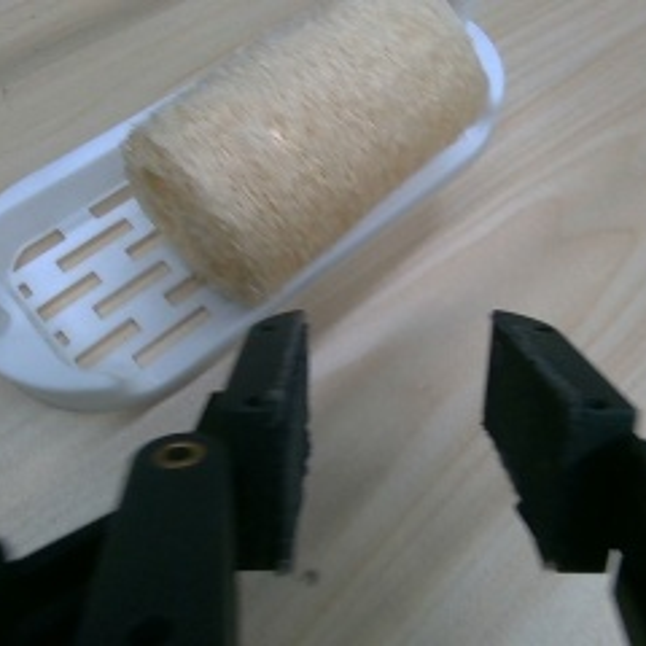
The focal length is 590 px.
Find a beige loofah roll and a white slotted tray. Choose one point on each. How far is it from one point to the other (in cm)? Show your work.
Beige loofah roll: pixel (313, 122), depth ~ 13.0 cm
White slotted tray: pixel (119, 329), depth ~ 14.9 cm
Difference in the image plane ~ 6.9 cm
Depth difference = 14.9 - 13.0 = 1.9 cm
Straight-line distance = sqrt(difference in the image plane**2 + depth difference**2) = sqrt(6.9**2 + 1.9**2) = 7.2 cm
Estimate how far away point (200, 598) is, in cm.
5.1
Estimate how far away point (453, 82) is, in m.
0.148
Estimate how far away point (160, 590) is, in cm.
5.1
